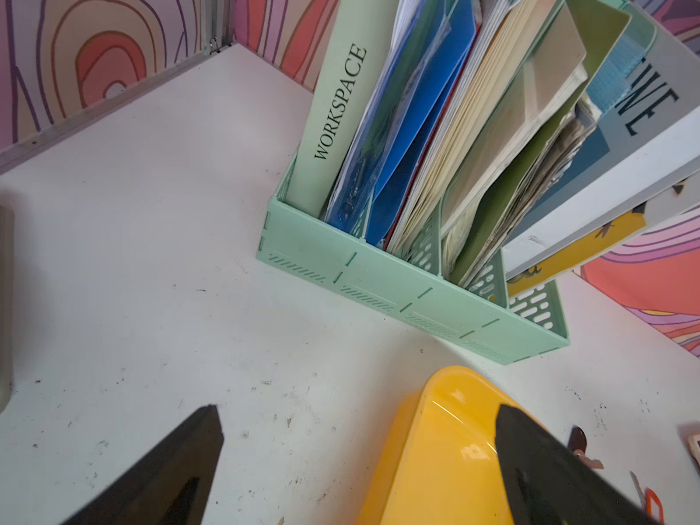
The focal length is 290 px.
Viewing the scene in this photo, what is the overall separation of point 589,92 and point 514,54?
86mm

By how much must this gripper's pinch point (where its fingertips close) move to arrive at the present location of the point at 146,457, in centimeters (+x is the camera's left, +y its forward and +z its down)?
(5.2, -2.3, -0.5)

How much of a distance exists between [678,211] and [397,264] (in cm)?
22.9

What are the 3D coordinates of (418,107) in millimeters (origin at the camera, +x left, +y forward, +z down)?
(-49, 204, -102)

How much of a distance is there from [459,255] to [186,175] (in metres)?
0.315

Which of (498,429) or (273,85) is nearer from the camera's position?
(498,429)

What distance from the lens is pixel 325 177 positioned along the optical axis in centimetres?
28.2

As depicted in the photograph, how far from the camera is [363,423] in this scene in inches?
10.67

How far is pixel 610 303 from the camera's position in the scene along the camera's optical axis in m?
0.543

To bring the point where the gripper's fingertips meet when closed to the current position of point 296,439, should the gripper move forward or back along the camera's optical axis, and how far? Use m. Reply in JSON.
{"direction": "forward", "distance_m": 0.149}

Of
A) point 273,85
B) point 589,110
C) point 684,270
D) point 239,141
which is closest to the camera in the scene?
point 589,110

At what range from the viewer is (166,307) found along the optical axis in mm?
253

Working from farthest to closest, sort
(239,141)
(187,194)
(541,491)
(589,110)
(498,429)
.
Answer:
(239,141) > (187,194) > (589,110) > (498,429) > (541,491)

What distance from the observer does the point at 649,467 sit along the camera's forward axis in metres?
0.388

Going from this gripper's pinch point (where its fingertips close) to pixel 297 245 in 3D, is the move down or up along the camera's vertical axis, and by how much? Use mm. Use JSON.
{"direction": "up", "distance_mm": 64}

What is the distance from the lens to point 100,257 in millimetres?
251

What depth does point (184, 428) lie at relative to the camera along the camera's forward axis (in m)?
0.084

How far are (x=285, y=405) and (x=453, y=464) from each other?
0.173 metres

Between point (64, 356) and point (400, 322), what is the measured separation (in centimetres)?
28.9

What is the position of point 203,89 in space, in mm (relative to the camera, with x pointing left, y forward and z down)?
(192, 386, -212)

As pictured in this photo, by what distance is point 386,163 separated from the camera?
246 mm

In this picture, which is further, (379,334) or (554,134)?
(379,334)

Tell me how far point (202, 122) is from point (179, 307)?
0.226 meters

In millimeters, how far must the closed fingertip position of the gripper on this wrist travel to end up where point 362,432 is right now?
195

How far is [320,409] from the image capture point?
26.2cm

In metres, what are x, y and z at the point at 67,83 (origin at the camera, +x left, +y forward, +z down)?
(0.308, 0.323, -0.183)

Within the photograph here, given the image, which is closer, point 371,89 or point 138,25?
point 371,89
